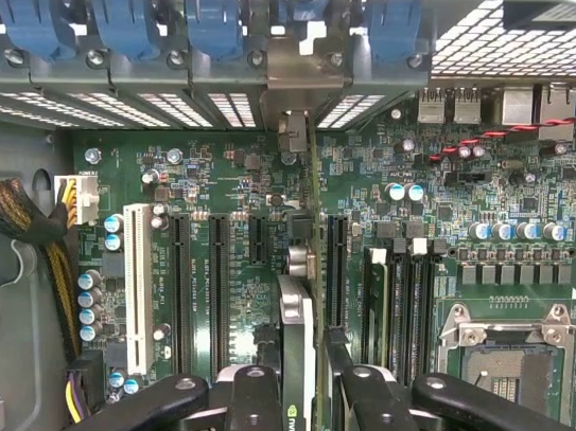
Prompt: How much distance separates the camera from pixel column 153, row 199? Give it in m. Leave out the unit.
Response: 0.216

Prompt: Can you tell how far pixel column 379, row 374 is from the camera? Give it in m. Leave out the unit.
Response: 0.108

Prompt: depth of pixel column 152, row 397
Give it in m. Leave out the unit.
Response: 0.092

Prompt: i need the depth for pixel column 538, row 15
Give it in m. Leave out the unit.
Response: 0.082

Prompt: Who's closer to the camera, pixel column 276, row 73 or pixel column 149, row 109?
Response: pixel column 276, row 73

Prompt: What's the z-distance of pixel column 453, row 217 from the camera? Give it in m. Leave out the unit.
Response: 0.222

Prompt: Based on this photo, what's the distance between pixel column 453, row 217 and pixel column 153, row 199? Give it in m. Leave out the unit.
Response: 0.158

